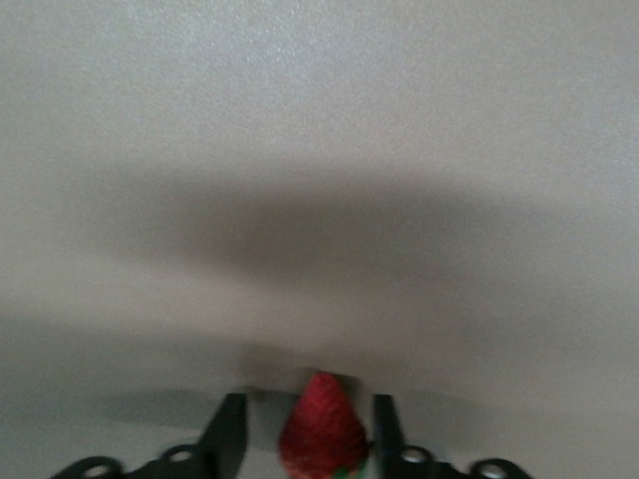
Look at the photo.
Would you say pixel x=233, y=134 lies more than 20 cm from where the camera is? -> no
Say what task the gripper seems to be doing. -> Grasping or holding a piece of fruit
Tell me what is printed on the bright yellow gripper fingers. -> The gripper fingers are black, with no visible print.
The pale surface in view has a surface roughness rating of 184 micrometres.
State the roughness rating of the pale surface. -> The pale surface has a roughness rating of 184 micrometres.
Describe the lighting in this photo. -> The light is soft and rather dim, with blurry shadows falling across the pale surface.
